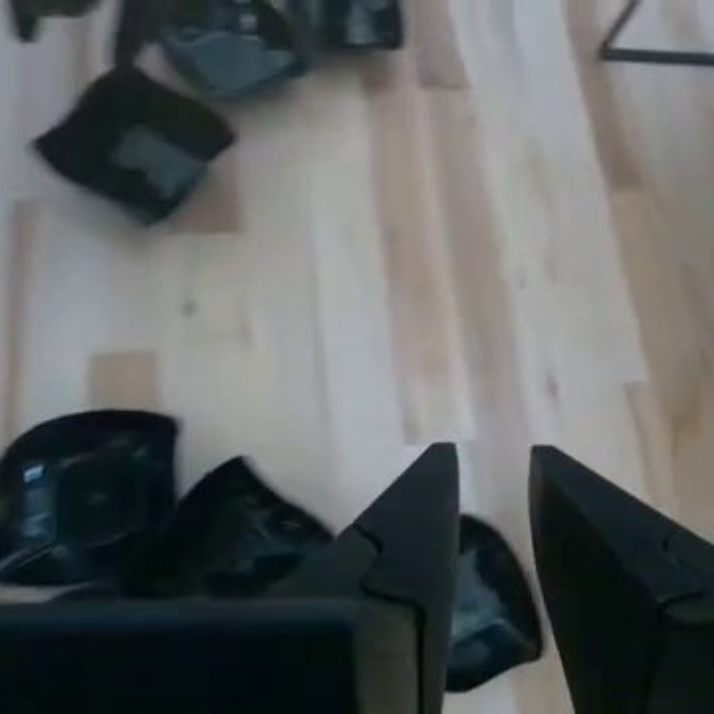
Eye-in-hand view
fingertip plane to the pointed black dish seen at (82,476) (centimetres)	18.6
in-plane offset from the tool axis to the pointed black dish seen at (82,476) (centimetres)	18.8 left, 11.5 down
